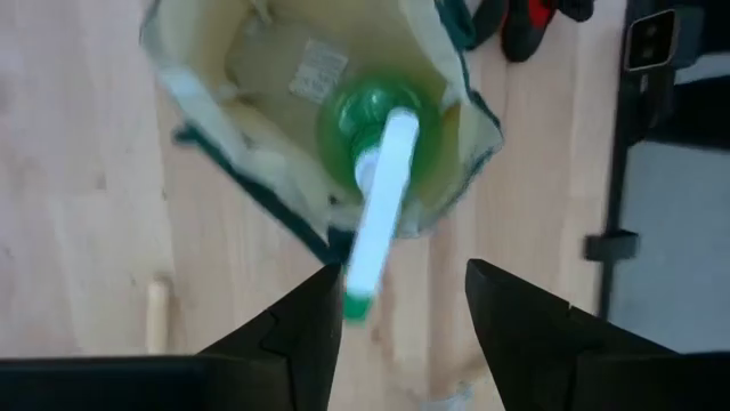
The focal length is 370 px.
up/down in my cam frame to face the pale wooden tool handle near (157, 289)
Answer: down
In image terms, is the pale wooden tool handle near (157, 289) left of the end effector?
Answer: Yes.
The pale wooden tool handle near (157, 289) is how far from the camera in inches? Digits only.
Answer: 13.0
